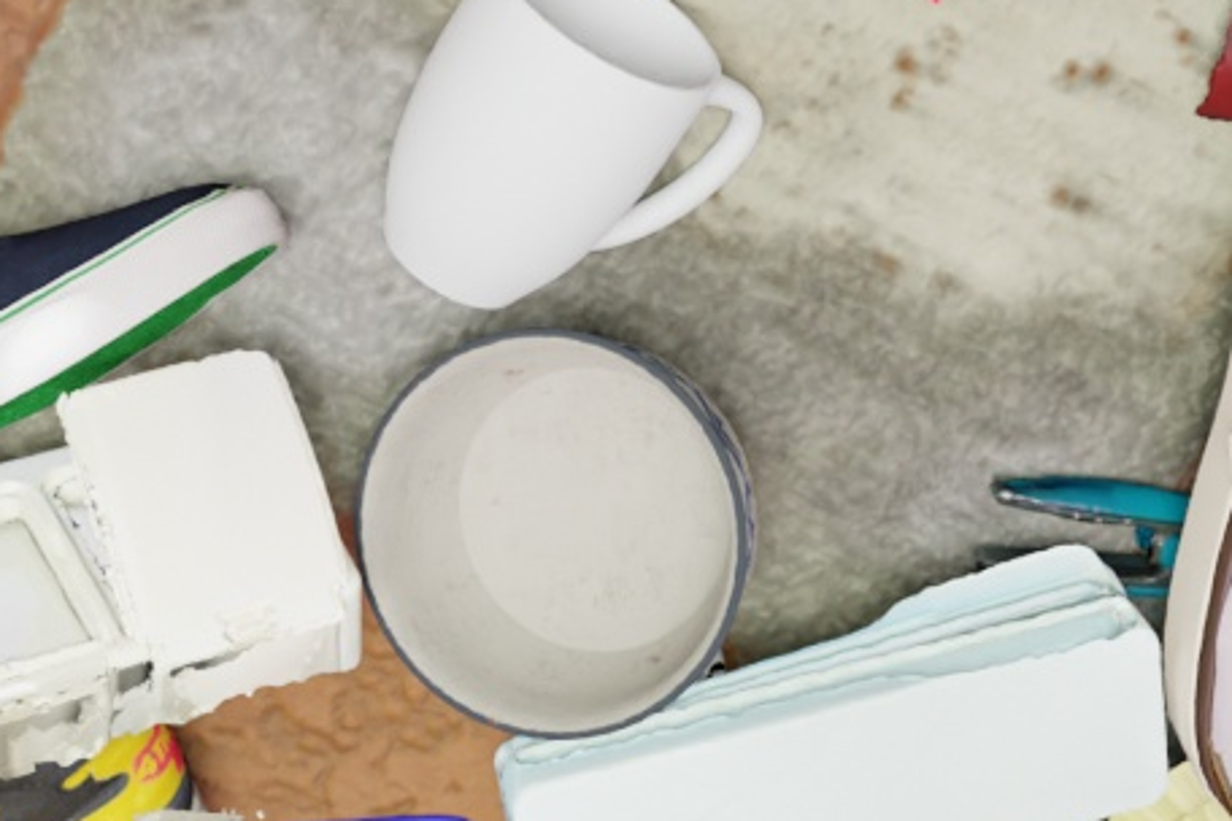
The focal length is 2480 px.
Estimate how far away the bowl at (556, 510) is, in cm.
71.9
